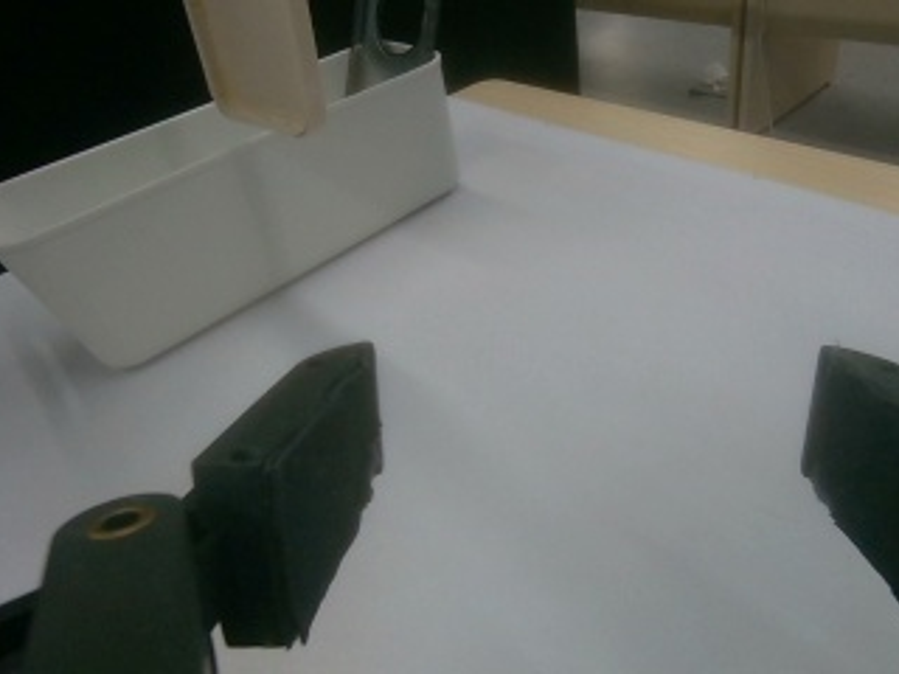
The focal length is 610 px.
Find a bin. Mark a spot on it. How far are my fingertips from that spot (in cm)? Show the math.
Where the fingertips would meet: at (586, 383), depth ≈ 11.2 cm
Bin: at (209, 223), depth ≈ 33.9 cm
Forward = object depth − fingertip depth = 33.9 − 11.2 = 22.7 cm
Right of the fingertips ≈ -19.2 cm
Down from the fingertips ≈ -7.3 cm
Total distance = √(forward² + right² + down²) = √(22.7² + (-19.2)² + (-7.3)²) = 30.6 cm
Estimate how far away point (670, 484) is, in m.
0.247
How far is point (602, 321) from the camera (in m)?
0.326
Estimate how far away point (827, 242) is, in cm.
34.8
